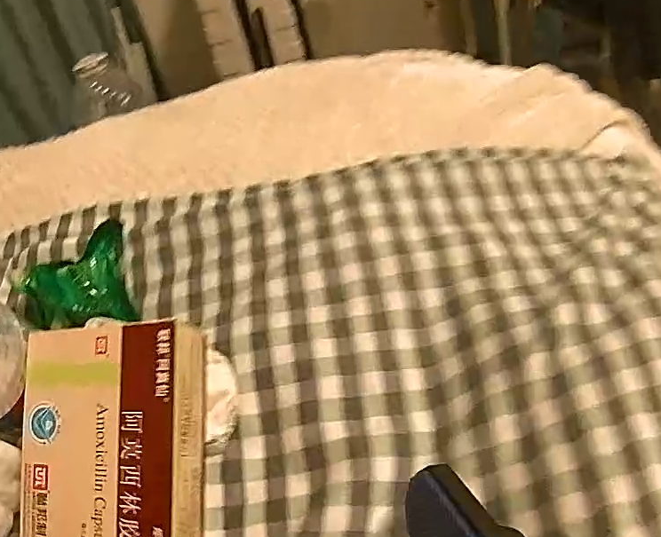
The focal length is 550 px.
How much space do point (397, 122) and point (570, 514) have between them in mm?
280

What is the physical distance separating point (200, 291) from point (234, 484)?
112 millimetres

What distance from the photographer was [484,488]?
19.4cm

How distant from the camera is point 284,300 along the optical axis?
0.270 m

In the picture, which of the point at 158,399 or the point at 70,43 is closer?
the point at 158,399

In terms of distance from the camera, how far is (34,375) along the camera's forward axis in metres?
0.203

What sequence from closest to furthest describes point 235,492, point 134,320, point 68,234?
point 235,492
point 134,320
point 68,234

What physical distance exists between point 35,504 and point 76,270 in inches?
5.56

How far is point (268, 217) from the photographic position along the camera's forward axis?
31.6 centimetres

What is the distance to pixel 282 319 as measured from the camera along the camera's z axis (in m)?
0.263

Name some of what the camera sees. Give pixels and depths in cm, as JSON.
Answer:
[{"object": "checked blanket", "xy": [448, 376], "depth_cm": 23.4}, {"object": "pill box", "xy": [114, 455], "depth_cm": 18.6}, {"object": "green wrapper", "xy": [80, 282], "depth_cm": 28.0}]

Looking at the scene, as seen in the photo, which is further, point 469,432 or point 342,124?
point 342,124

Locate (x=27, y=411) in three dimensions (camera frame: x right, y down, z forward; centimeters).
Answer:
(-12.5, 6.0, 19.8)

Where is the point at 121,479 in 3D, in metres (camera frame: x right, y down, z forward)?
(-0.075, 0.079, 0.183)

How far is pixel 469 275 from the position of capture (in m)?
0.268

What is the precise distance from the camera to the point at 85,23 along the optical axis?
5.769 feet

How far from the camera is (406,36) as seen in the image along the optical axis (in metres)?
1.656
